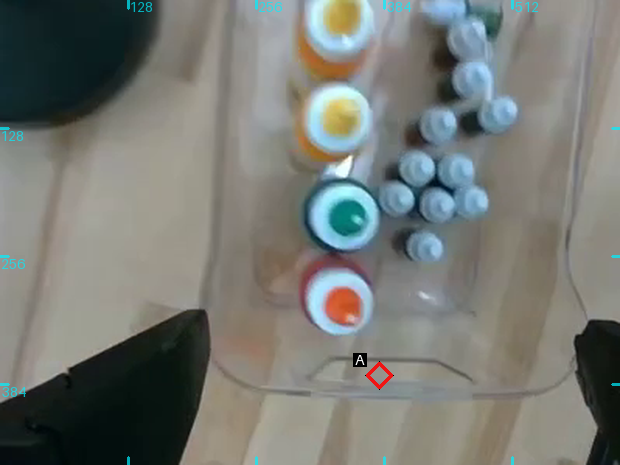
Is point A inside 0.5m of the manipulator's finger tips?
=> yes
